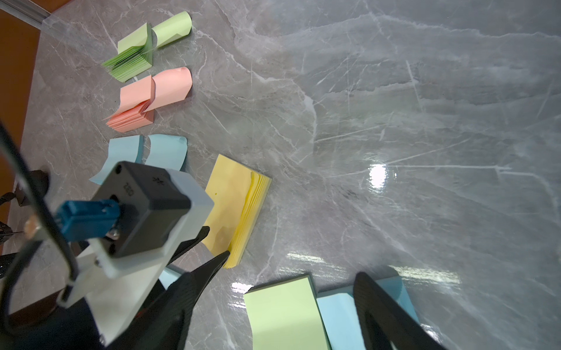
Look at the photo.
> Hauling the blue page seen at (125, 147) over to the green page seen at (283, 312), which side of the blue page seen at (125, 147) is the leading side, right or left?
right
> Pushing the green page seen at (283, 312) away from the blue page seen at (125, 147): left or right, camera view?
right
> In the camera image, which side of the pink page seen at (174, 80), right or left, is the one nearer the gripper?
right
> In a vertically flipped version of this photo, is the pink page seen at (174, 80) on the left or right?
left
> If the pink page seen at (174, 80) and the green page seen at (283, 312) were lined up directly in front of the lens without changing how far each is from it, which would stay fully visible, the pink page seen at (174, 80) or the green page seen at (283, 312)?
the green page
